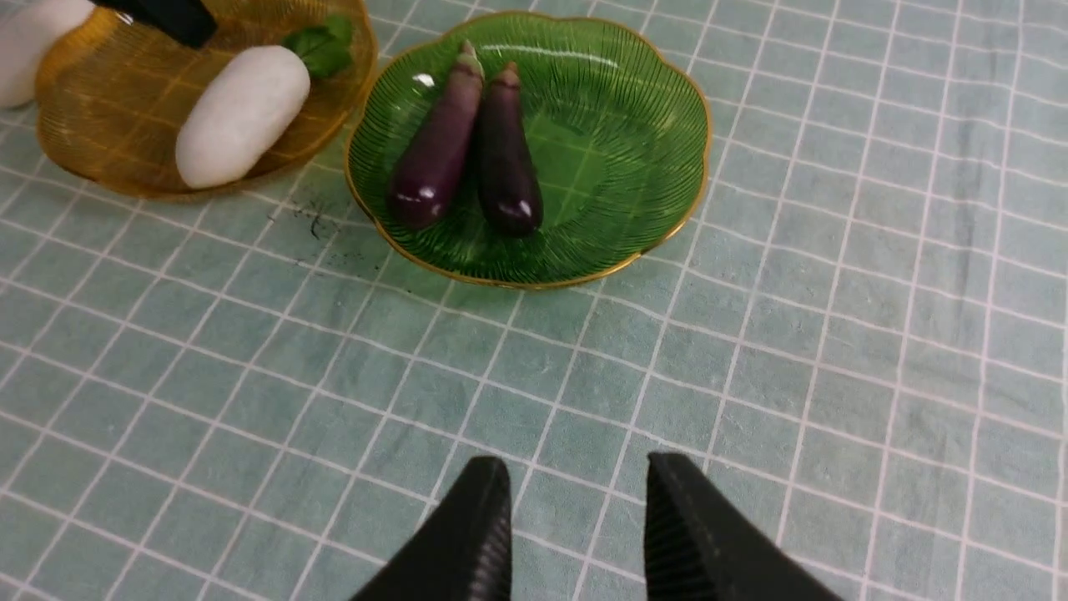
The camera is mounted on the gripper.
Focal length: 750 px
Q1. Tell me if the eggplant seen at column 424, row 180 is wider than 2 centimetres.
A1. Yes

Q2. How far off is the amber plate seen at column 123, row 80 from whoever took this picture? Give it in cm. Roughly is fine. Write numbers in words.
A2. Sixty centimetres

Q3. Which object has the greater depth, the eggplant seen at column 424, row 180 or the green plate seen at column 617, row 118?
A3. The green plate

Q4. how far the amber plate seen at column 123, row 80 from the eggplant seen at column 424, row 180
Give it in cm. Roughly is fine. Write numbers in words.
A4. Twenty-nine centimetres

